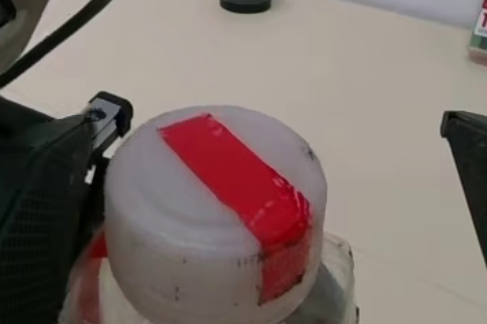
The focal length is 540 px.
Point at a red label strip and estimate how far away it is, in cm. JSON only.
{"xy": [270, 207], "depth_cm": 8.2}
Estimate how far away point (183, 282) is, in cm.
8.4
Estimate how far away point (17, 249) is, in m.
0.067
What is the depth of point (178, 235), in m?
0.081
